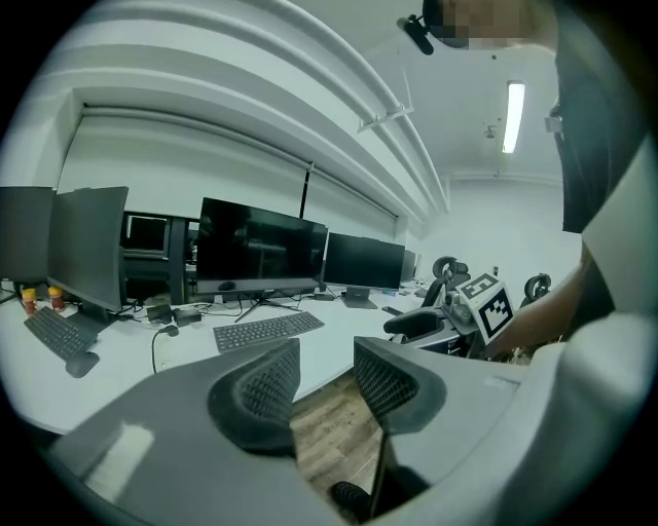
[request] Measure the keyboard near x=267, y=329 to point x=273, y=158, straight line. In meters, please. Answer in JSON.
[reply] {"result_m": 1.14}
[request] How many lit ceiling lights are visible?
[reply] There is one lit ceiling light visible.
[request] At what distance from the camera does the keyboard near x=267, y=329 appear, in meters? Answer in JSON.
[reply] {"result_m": 0.52}
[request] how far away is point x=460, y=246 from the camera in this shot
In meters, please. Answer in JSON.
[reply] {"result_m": 2.41}
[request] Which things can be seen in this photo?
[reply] The photo shows monitors, keyboards, a computer mouse, a white desk, office chairs, a person, a ceiling light and a black-and-white patterned marker.
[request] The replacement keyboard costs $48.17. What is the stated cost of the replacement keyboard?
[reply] The stated cost of the replacement keyboard is $48.17.
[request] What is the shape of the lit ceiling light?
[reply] The lit ceiling light is a long, narrow rectangle.
